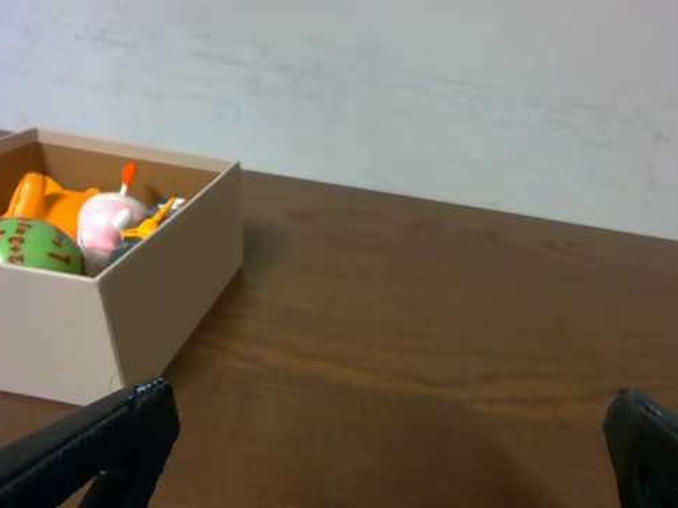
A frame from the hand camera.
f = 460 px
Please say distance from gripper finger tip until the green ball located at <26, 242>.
0.275 meters
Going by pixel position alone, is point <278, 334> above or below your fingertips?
Above
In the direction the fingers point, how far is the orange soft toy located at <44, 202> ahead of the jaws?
0.266 meters
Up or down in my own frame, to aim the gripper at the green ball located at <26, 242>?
Down
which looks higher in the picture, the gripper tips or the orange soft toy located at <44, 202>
The orange soft toy located at <44, 202>
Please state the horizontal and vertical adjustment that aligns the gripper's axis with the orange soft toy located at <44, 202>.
Left 0.271 meters / down 0.041 meters
